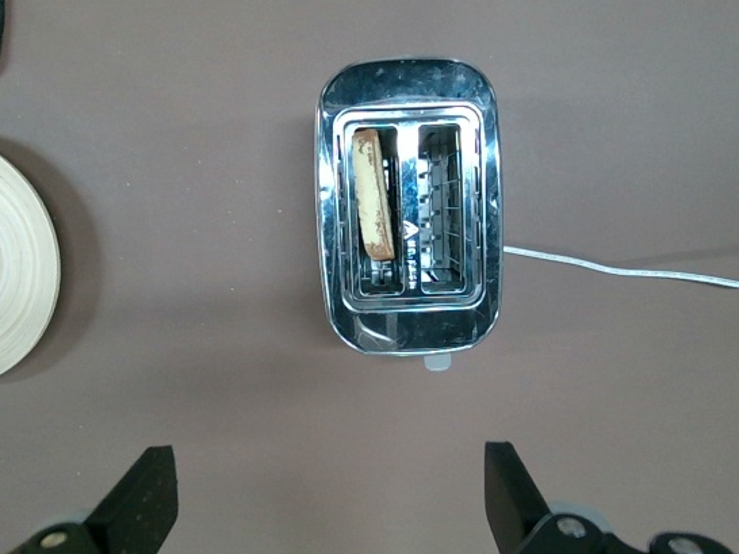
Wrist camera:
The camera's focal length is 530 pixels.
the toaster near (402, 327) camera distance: 451mm
